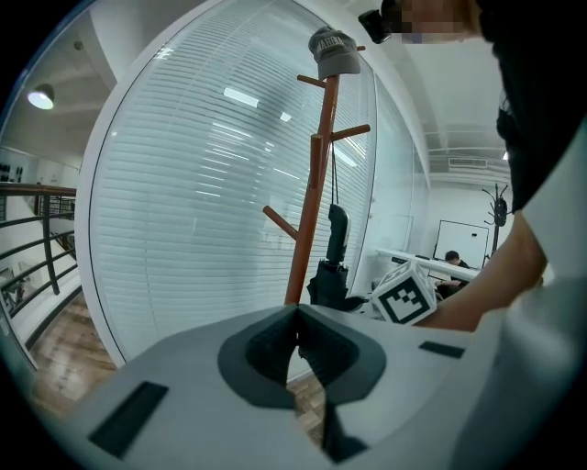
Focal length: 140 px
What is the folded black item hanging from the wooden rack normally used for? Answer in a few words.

Keeping off the rain

What is the distance between the camera and the umbrella at (336, 267)? Give it in mm. A rough figure will do.

255 millimeters.

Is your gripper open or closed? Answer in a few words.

Closed or nearly closed

The umbrella at (336, 267) and the stand at (311, 201): distance? Give it in mm. A rough figure will do.

134 millimeters.

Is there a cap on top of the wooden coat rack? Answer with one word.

Yes

How far is the surface at (311, 194) from where the picture was taken? Give it in mm. A rough figure will do.

249 millimeters.

